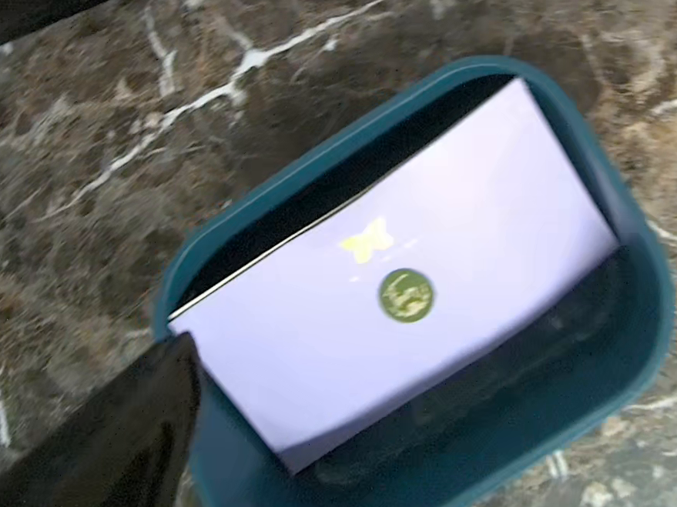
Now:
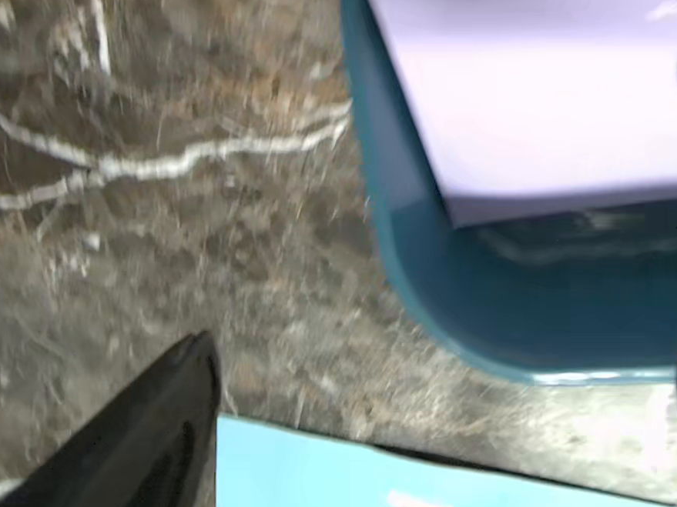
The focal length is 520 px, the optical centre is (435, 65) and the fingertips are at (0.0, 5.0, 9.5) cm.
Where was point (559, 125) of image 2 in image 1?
[332, 369]
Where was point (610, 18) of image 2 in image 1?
[326, 293]
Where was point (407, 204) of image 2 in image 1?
[251, 472]
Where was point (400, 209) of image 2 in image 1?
[247, 479]
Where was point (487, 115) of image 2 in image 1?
[284, 382]
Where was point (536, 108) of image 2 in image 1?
[312, 365]
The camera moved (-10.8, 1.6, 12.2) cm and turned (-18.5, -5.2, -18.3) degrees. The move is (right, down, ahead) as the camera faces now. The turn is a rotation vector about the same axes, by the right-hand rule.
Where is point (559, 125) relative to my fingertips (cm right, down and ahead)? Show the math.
In image 1: (332, 369)
Lens distortion: small
Without the rotation = (332, 369) rotated by (18.5, 5.2, 18.3) degrees = (334, 140)
Shift in x = 334 - 559 = -225 px
Pixels from centre = 334 - 435 = -101 px
Depth = (focal length * move right - pixels from centre * move ahead) / shift = (520 * (-10.8) - (-101) * 12.2) / (-225) = (-5616 - (-1232.2)) / (-225) = -4383.8 / (-225) = 19.5 cm
Right of the camera ~ 4.7 cm
Down from the camera ~ 2.1 cm
From the fingertips = (right, down, depth) - fingertips = (4.7, 2.1, 19.5) - (0.0, 5.0, 9.5) = (4.7, -2.9, 10.0) cm
Would the fingertips close on that exact spot? no
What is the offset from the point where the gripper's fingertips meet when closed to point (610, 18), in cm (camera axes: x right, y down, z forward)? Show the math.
In image 1: (326, 293)
Lens distortion: small
Without the rotation = (326, 293) rotated by (18.5, 5.2, 18.3) degrees = (345, 79)
Shift in x = 345 - 610 = -265 px
Pixels from centre = 345 - 435 = -90 px
Depth = (focal length * move right - pixels from centre * move ahead) / shift = (520 * (-10.8) - (-90) * 12.2) / (-265) = (-5616 - (-1098)) / (-265) = -4518 / (-265) = 17.0 cm
Right of the camera ~ 5.8 cm
Down from the camera ~ -1.4 cm
From the fingertips = (right, down, depth) - fingertips = (5.8, -1.4, 17.0) - (0.0, 5.0, 9.5) = (5.8, -6.4, 7.5) cm
Would the fingertips close on that exact spot? no
